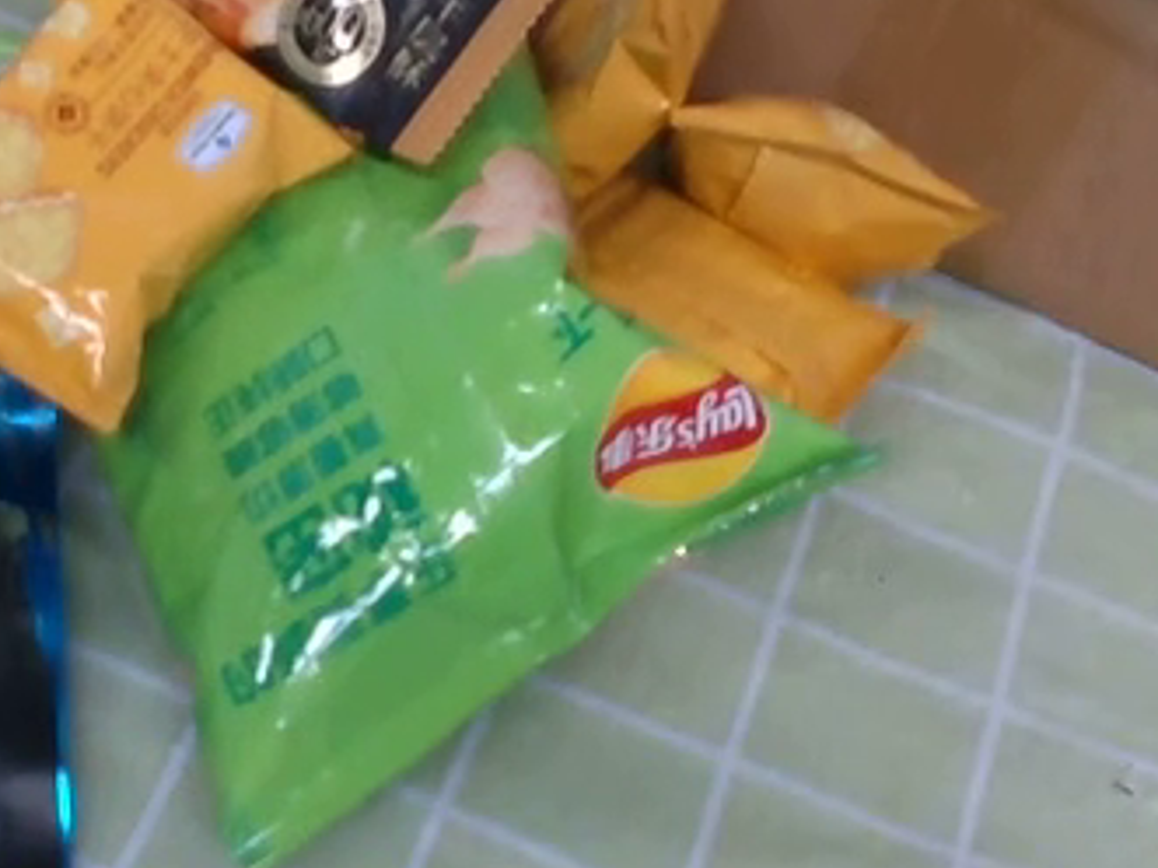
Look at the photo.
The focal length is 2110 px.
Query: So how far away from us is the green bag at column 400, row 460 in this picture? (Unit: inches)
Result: 15 in
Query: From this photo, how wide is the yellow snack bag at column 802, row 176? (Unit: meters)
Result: 0.03 m
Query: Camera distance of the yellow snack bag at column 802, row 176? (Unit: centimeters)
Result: 45 cm
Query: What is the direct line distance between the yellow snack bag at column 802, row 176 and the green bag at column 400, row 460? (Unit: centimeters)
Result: 13 cm
